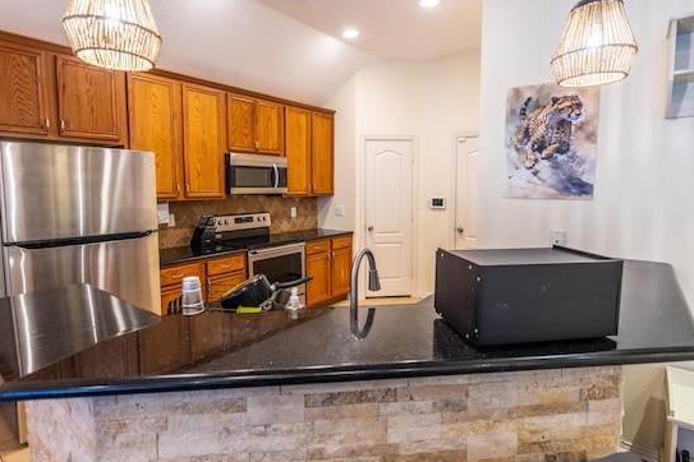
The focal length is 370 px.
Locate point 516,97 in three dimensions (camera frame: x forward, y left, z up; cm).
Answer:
(230, -106, 84)

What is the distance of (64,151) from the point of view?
227 cm

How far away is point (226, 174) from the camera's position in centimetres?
370

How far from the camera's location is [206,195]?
3.55 m

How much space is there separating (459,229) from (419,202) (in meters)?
0.62

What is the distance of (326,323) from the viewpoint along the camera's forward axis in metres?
1.11

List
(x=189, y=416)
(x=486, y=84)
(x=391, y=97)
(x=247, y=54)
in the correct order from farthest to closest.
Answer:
(x=391, y=97)
(x=247, y=54)
(x=486, y=84)
(x=189, y=416)

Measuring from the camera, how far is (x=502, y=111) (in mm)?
2364

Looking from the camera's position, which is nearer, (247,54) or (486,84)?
(486,84)

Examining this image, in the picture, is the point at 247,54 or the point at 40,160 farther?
the point at 247,54

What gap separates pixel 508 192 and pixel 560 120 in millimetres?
505

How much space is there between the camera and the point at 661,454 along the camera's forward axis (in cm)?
195

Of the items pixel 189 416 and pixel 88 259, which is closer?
pixel 189 416

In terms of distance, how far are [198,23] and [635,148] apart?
3.24m

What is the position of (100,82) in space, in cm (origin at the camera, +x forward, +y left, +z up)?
(276, 186, 113)

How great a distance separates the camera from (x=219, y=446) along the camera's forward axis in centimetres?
88

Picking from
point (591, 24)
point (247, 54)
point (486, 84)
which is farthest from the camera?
point (247, 54)

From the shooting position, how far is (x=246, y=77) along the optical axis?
377cm

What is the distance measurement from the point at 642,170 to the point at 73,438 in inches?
101

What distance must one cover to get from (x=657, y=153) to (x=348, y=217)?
3.33 meters

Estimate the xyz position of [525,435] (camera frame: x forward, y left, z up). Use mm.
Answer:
(970, -450, -514)

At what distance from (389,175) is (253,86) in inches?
76.8

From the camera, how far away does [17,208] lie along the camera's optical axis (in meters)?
2.14
